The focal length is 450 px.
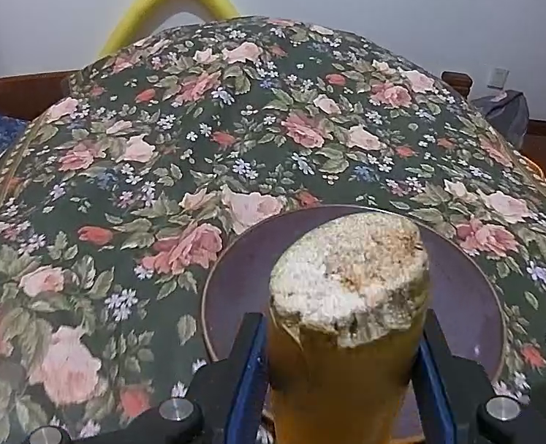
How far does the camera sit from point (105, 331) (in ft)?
0.842

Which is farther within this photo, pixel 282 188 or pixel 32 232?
pixel 282 188

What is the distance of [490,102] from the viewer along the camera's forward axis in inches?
55.50

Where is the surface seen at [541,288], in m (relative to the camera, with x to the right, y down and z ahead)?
(0.220, 0.057, 0.321)

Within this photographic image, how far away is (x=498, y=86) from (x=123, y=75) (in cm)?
159.4

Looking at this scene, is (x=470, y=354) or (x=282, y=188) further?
(x=282, y=188)

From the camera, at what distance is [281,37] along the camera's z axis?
0.593m

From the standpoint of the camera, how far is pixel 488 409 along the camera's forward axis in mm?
74

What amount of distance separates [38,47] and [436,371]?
5.203ft

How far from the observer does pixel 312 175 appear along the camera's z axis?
42.1 cm

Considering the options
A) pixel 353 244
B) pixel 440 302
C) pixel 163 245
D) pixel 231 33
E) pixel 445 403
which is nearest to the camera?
pixel 445 403

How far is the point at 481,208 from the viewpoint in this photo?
403 millimetres

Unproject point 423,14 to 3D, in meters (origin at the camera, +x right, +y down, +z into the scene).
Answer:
(0.512, -0.736, 1.403)

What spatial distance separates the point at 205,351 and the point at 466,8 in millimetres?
1599

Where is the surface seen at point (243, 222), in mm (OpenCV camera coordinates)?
(-24, 1, 361)

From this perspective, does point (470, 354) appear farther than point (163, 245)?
No

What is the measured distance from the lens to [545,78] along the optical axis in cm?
162.9

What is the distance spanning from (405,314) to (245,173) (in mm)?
333

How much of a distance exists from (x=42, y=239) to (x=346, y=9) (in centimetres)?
134.6

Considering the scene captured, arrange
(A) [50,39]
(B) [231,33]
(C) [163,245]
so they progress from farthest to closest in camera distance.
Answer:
1. (A) [50,39]
2. (B) [231,33]
3. (C) [163,245]

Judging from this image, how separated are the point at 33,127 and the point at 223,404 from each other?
1.909 ft

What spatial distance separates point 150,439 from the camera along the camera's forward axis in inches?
2.74

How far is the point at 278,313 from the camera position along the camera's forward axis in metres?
0.095
